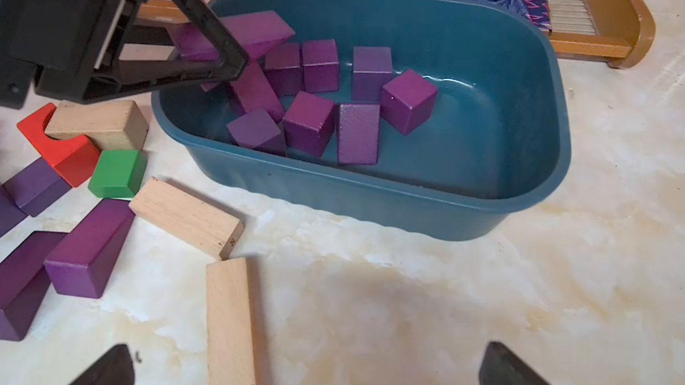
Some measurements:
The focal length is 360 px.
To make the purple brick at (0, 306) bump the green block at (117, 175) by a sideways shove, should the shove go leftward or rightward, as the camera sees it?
rightward
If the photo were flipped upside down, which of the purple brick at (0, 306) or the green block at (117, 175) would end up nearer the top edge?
the purple brick
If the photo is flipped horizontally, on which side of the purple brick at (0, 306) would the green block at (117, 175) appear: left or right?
left
